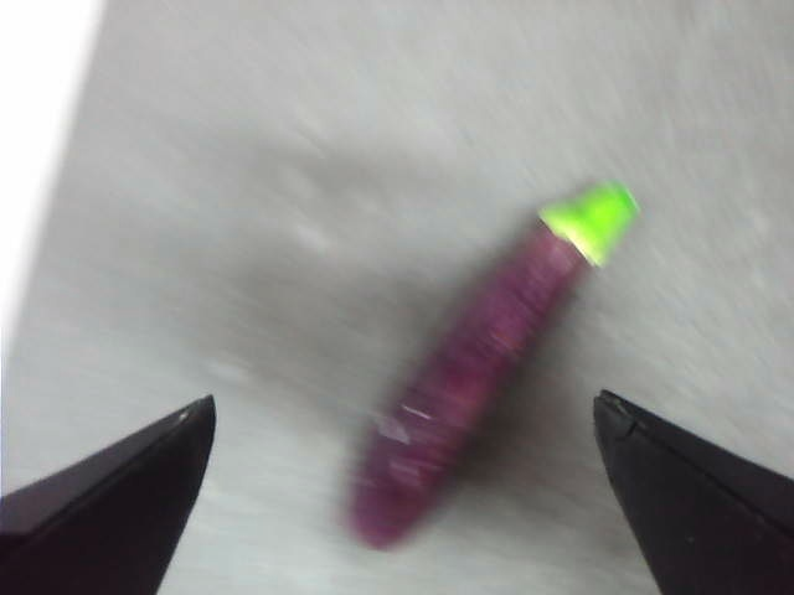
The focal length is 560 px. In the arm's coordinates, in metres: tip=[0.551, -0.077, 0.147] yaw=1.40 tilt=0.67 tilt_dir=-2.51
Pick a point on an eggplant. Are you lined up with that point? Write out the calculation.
Eggplant: pixel (478, 360)
Spot straight below the gripper: (555, 382)
Error right in the picture ≈ -0.021 m
Error up in the picture ≈ 0.011 m
Picture right, in the arm's axes = (cos(yaw), sin(yaw)) = (cos(1.40), sin(1.40)) = (0.170, 0.985)
Picture up, in the arm's axes = (-sin(yaw), cos(yaw)) = (-0.985, 0.170)
Move = error right × picture right + error up × picture up = -0.021 × (0.170, 0.985) + 0.011 × (-0.985, 0.170) = (-0.014, -0.019) m
Goal = tip + move = (0.551, -0.077) + (-0.014, -0.019) = (0.537, -0.096) m
Distance to move = √((-0.014)² + (-0.019)²) = 0.024 m
Lined up (within 0.02 m)? 0.024 ≥ 0.02, so no
